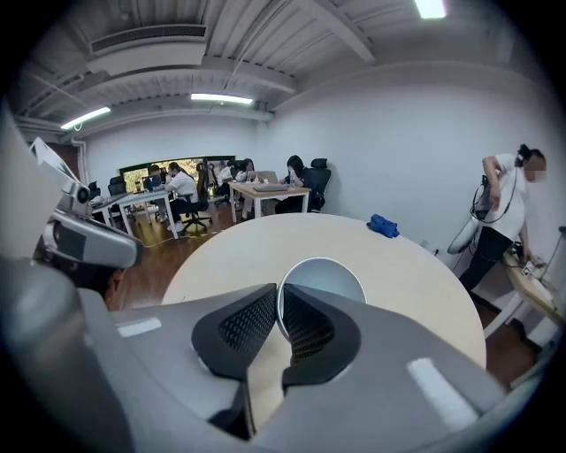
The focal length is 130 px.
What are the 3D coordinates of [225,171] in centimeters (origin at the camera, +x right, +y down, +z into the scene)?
(-136.0, -120.2, 285.3)

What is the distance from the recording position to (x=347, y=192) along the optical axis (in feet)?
5.884

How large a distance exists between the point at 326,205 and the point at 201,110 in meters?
3.271

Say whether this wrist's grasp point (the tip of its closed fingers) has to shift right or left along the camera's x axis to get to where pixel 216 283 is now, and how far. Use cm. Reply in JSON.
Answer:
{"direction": "left", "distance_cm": 15.6}

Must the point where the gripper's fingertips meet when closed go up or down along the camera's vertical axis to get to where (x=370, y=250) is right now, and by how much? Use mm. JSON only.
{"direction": "down", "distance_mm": 50}

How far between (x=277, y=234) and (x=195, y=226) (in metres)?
2.131

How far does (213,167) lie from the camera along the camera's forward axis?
3067 mm

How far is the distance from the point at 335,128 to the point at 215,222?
8.231 ft

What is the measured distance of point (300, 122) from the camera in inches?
85.43

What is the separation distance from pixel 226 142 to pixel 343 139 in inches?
120.69

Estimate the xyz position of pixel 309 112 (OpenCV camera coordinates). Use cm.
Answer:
(44.0, -194.3, 194.2)

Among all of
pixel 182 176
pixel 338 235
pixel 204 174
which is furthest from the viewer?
pixel 204 174

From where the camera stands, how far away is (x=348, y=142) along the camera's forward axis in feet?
5.195

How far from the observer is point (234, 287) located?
11.07 inches

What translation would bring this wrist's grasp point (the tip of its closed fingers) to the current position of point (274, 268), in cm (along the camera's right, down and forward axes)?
(-1.9, 7.2, 24.4)

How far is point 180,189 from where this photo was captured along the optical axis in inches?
62.30

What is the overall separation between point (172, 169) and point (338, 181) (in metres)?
2.455

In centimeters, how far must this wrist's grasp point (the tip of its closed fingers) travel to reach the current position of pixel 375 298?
29.5

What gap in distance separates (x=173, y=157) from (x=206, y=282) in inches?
157.03

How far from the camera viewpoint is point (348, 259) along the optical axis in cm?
39.1

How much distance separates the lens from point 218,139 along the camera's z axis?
3041 mm

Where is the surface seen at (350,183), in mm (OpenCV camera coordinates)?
(935, -550, 1722)

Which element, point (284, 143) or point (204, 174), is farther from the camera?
point (284, 143)

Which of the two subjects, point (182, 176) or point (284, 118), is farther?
point (284, 118)

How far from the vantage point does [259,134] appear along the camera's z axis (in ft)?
10.969

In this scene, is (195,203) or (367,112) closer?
(367,112)

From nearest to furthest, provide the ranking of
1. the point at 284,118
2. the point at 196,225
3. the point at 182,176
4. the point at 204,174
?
the point at 182,176 → the point at 204,174 → the point at 196,225 → the point at 284,118
